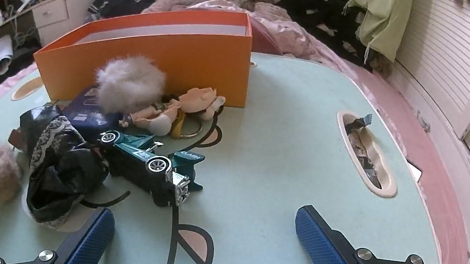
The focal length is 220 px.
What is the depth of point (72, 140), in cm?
11.3
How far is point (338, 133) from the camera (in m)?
0.166
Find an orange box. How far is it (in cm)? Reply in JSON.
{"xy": [200, 48], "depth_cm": 15.8}
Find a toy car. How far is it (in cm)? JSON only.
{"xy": [168, 179], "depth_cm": 10.7}
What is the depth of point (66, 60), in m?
0.174
